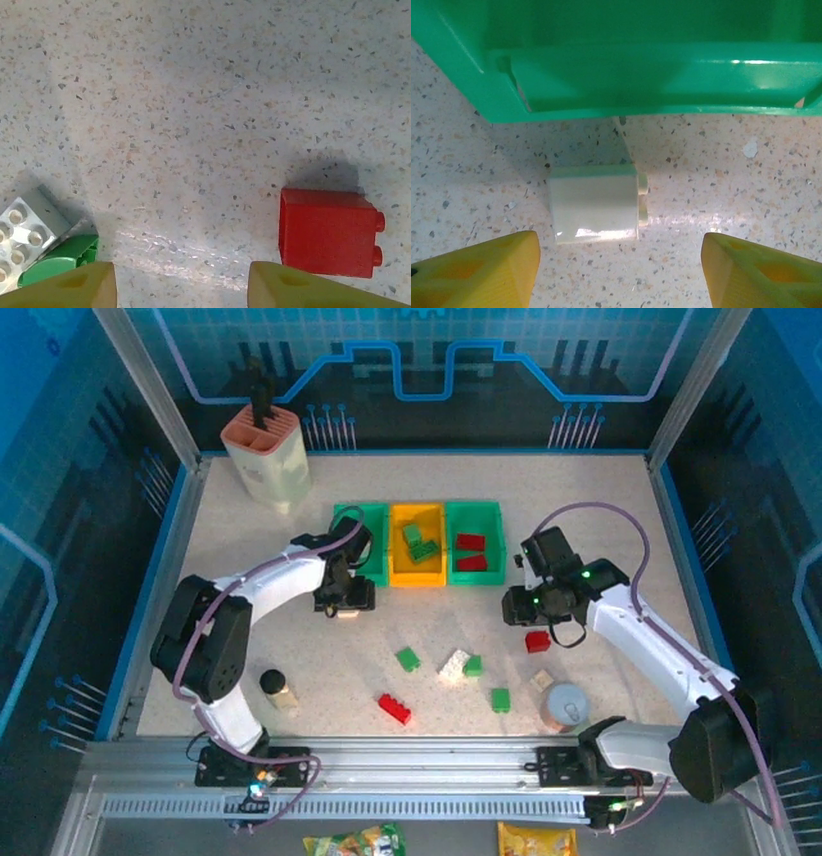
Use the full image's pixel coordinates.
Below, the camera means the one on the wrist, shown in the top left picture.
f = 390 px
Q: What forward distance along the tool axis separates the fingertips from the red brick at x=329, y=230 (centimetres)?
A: 6.8 centimetres
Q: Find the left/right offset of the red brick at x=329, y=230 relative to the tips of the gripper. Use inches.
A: right 2.6 inches
